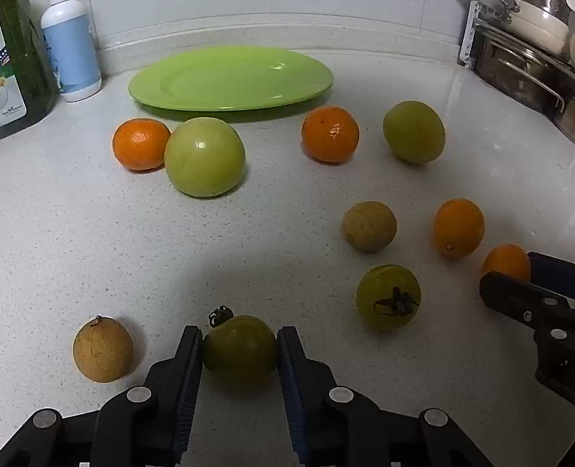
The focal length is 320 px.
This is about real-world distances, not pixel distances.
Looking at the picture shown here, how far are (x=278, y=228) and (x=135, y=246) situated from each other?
81 millimetres

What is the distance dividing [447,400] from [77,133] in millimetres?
353

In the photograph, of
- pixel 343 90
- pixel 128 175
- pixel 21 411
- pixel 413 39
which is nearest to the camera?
pixel 21 411

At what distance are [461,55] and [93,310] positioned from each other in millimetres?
789

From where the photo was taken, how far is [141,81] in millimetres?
296

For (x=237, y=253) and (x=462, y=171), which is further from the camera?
(x=462, y=171)

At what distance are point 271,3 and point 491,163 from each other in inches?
15.07

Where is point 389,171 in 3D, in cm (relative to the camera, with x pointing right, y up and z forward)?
(7.8, 4.7, 22.9)

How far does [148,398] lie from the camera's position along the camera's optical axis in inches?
2.67

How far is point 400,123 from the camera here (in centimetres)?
21.6

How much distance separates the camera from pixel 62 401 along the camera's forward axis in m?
0.10

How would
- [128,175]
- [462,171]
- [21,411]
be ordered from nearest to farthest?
[21,411] → [128,175] → [462,171]

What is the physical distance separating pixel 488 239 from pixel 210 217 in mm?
186

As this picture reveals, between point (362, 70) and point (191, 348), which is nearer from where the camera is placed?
point (191, 348)

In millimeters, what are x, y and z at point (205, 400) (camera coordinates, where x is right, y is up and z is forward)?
(-31, -66, 111)

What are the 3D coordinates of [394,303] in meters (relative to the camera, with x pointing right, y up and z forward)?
(0.044, -0.028, 0.123)

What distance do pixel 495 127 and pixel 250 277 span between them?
0.39 meters

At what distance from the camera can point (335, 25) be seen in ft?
1.49

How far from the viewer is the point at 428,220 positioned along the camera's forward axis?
19.6 cm

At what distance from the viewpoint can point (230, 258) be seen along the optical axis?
0.16 metres

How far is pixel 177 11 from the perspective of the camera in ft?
1.18

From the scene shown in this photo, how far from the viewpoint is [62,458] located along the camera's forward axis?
47 mm

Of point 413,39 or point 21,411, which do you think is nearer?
point 21,411
